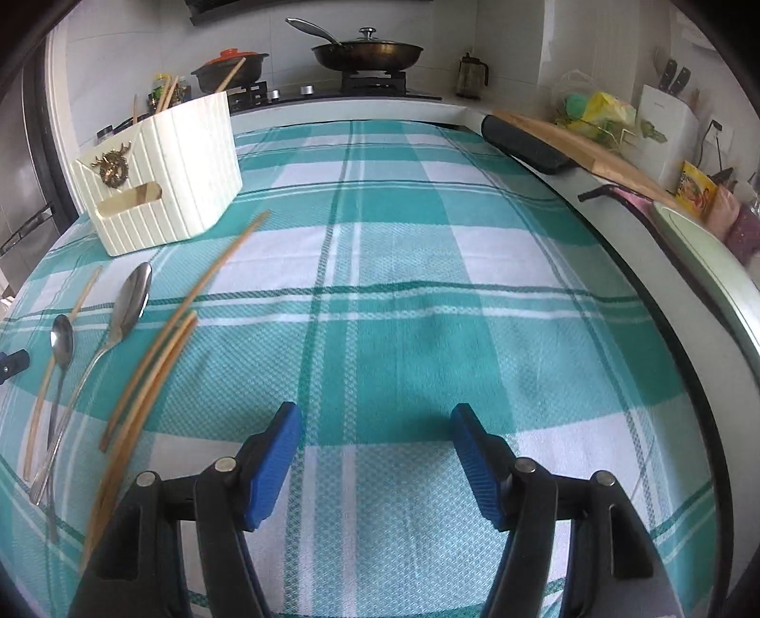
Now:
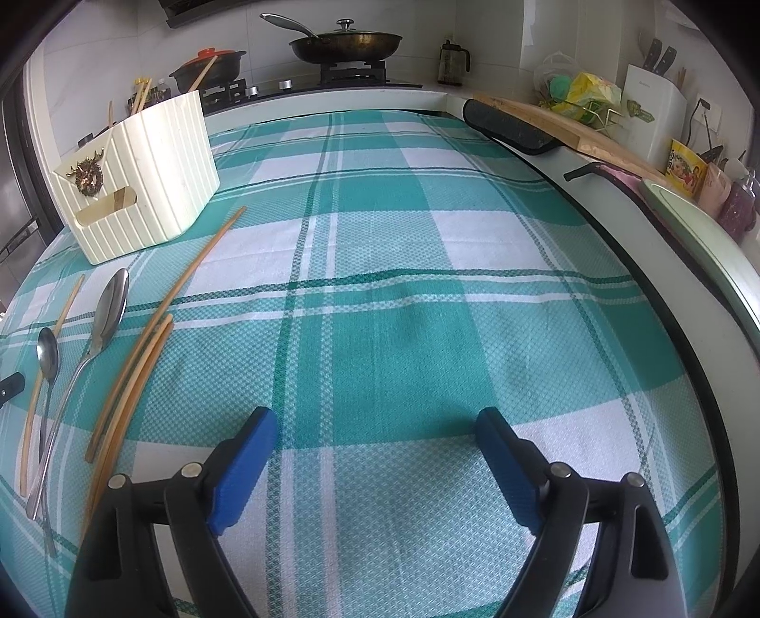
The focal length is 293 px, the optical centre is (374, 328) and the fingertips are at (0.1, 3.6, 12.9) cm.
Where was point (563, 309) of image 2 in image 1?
[572, 326]
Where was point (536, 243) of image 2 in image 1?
[549, 261]
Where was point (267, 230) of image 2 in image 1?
[292, 235]
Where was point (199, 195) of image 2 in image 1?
[223, 195]
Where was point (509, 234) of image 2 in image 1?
[524, 251]
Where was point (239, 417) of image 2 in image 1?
[263, 414]
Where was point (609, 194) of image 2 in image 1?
[620, 216]
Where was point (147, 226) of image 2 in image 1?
[170, 222]
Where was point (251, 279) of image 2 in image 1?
[277, 282]
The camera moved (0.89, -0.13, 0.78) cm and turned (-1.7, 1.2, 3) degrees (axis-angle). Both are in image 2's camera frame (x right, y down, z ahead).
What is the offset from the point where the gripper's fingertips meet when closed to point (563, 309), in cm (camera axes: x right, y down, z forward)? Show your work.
Same point in image 1: (572, 326)
Lens distortion: too large to triangulate
Estimated depth ≈ 15.4 cm
Right of the camera ≈ 11.7 cm
Down from the camera ≈ -1.2 cm
Offset = (right, down, depth) - fingertips = (11.7, -1.2, 15.4) - (0.1, 3.6, 12.9) = (11.6, -4.8, 2.5) cm
Would closing now pinch that exact spot? no
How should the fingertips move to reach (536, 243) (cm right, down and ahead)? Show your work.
Same point in image 1: (549, 261)
Lens distortion: too large to triangulate
Estimated depth ≈ 19.6 cm
Right of the camera ≈ 12.6 cm
Down from the camera ≈ -6.7 cm
Offset = (right, down, depth) - fingertips = (12.6, -6.7, 19.6) - (0.1, 3.6, 12.9) = (12.5, -10.3, 6.7) cm
Would closing now pinch that exact spot? no
